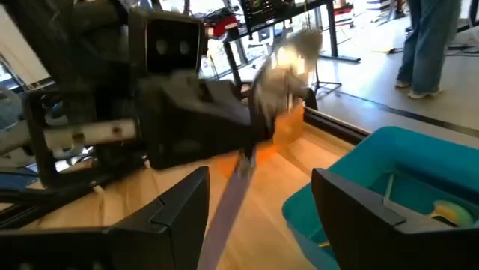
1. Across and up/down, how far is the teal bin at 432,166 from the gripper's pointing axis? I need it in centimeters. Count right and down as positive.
20.6, 7.5
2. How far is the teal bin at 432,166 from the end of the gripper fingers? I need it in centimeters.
26.7
